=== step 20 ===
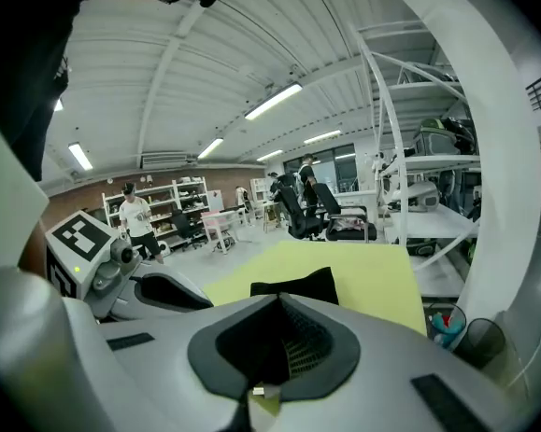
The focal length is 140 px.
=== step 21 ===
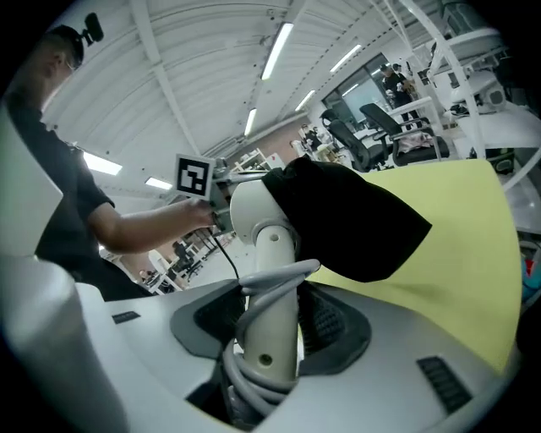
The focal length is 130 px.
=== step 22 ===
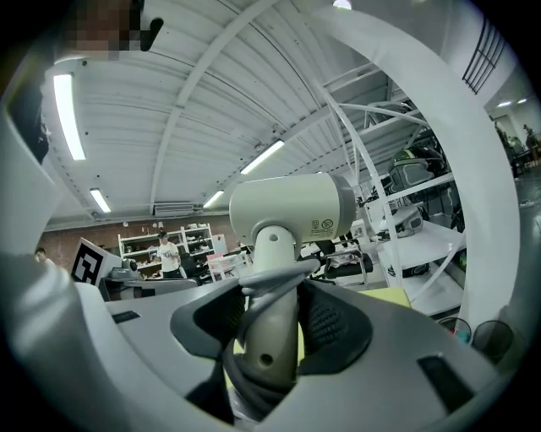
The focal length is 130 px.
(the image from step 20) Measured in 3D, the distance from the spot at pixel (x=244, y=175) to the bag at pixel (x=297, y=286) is 19.4 feet.
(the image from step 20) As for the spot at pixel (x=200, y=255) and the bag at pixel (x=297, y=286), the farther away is the spot at pixel (x=200, y=255).
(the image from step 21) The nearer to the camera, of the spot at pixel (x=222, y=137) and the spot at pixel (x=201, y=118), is the spot at pixel (x=201, y=118).
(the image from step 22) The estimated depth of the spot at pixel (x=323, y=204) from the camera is 0.3 feet.
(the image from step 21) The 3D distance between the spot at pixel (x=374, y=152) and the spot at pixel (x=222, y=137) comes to 13.7 feet.
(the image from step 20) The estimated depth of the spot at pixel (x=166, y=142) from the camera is 10.0 feet.
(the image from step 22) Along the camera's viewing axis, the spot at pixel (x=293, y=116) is 6.5 feet out.
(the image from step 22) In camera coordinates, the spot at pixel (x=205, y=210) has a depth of 15.9 feet.
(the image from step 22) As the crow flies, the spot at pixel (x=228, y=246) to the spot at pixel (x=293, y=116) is 16.1 feet.
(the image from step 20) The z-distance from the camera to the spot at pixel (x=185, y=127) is 9.0 feet.
